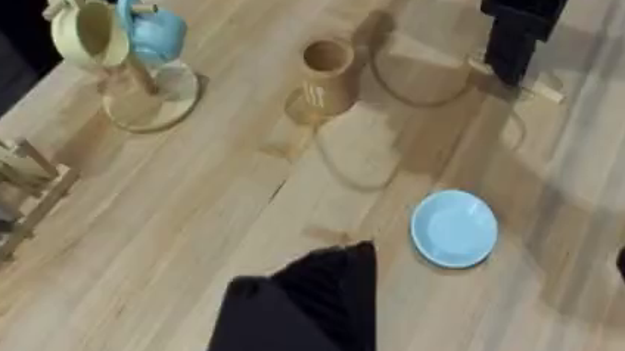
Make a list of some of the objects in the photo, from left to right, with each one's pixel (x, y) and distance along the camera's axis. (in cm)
yellow mug: [89, 34]; 44.8 cm
brown cup: [329, 89]; 53.8 cm
light blue plate: [453, 229]; 50.1 cm

